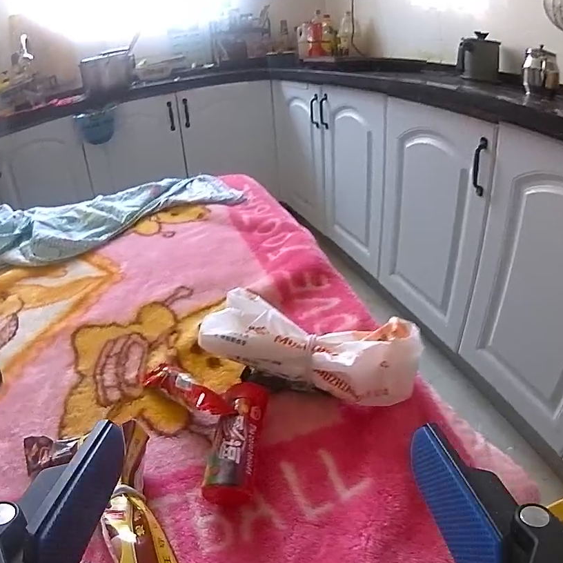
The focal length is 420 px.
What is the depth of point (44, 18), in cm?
148.1
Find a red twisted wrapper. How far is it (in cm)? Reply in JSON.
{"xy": [181, 389], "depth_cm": 31.6}
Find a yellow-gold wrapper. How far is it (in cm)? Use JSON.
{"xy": [140, 544], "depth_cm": 21.1}
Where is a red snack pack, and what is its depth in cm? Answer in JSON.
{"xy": [236, 451], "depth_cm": 26.3}
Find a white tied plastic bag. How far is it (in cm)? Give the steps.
Location: (312, 358)
Edges: (199, 327), (417, 369)
Size in pixels = √((417 - 199)² + (369 - 327)²) = 222 px
Real size ≈ 16.5 cm
Distance = focal length · real size / size in pixels = 420 · 16.5 / 222 = 31.2 cm
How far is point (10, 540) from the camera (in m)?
0.07
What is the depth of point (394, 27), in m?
1.54
